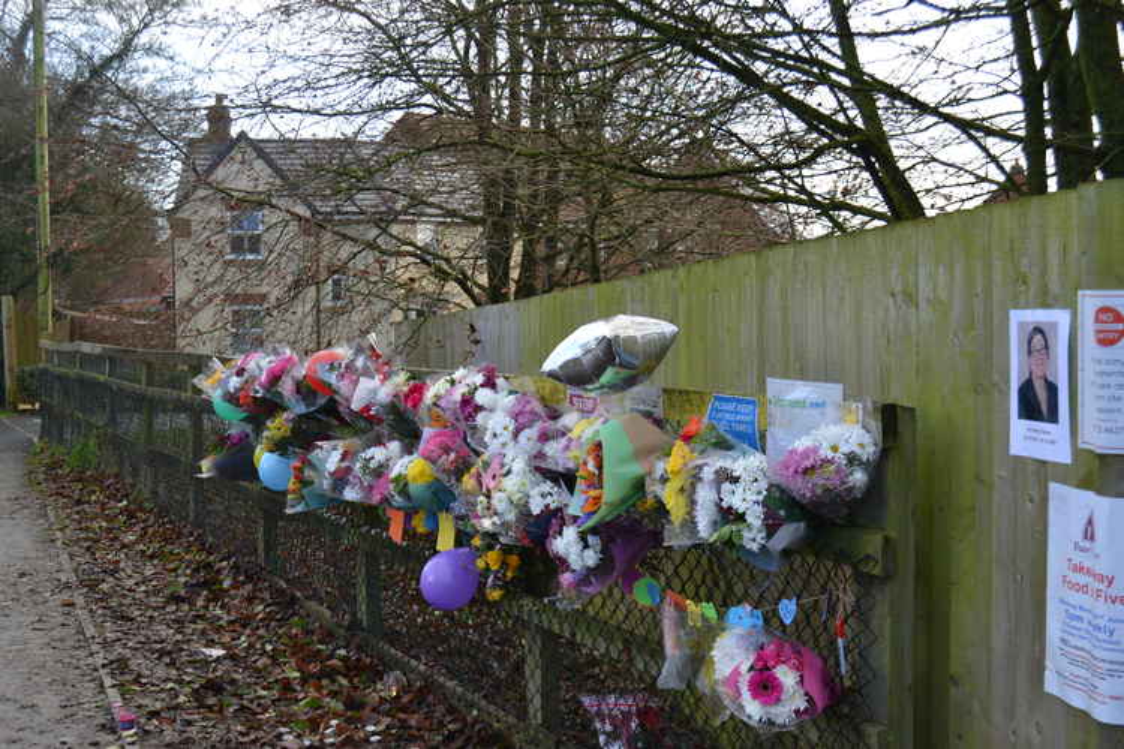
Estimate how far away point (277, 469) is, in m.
6.609
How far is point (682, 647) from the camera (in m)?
3.453
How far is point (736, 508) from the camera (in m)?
3.084
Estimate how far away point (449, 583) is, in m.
4.477
